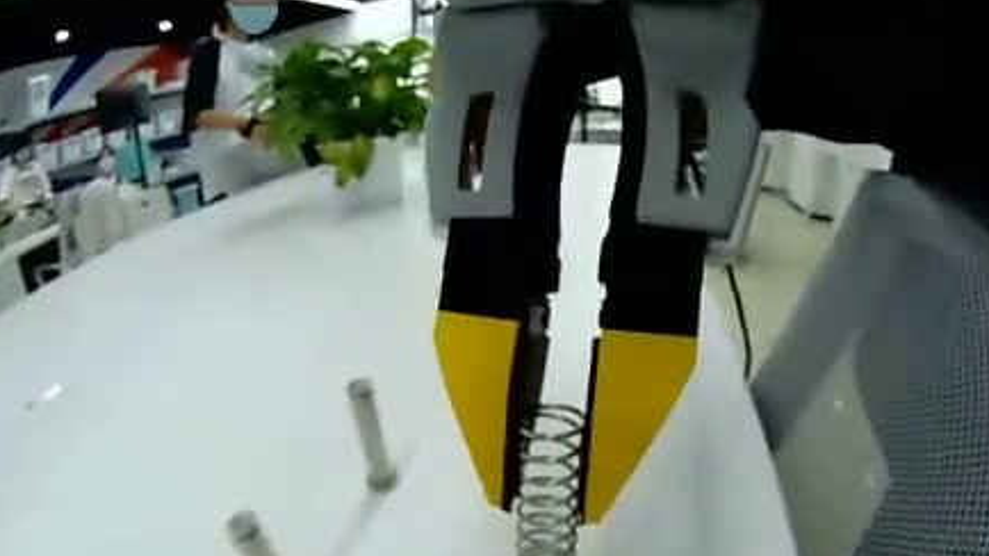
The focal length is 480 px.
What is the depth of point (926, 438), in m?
0.16
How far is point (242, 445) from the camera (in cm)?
24.5
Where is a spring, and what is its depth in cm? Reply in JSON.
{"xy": [550, 493], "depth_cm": 11.2}
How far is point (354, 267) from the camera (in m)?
0.52
